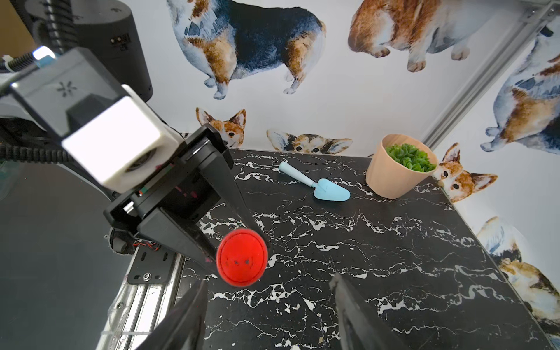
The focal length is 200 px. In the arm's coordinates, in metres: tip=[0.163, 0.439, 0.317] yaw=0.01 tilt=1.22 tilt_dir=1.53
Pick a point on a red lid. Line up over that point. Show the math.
Red lid: pixel (242, 257)
Where the gripper would land: (248, 347)
Offset right in the image ≈ -0.017 m
Offset up in the image ≈ 0.021 m
Image right, in the arm's axes = (cos(yaw), sin(yaw)) = (cos(0.01), sin(0.01)) = (1.000, 0.010)
Image up, in the arm's axes = (-sin(yaw), cos(yaw)) = (-0.010, 1.000)
Move = offset right × image right + offset up × image up = -0.017 × (1.000, 0.010) + 0.021 × (-0.010, 1.000) = (-0.017, 0.021) m
New position = tip + move = (0.163, 0.439) + (-0.017, 0.021) = (0.146, 0.460) m
Length of the move = √((-0.017)² + 0.021²) = 0.027 m
Lined up before moving (within 0.02 m)? 0.027 ≥ 0.02, so no
